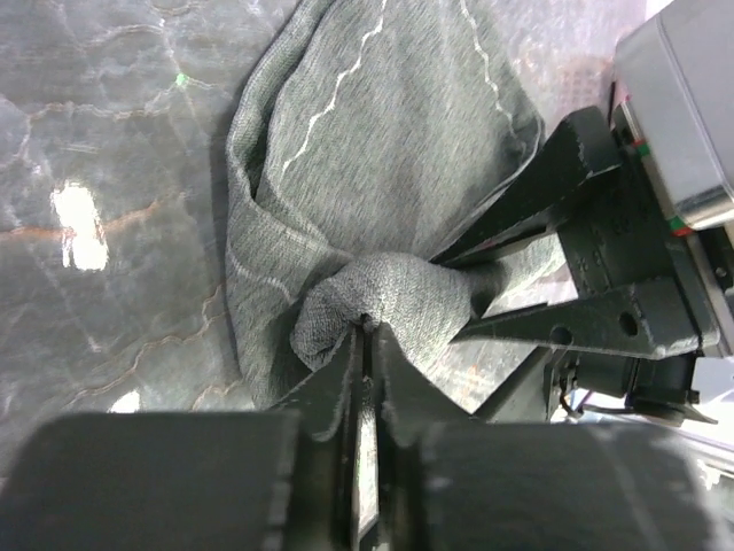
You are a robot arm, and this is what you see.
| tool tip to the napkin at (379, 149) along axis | 3.6 in |
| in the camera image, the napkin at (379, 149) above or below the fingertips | above |
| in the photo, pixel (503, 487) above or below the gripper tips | below |
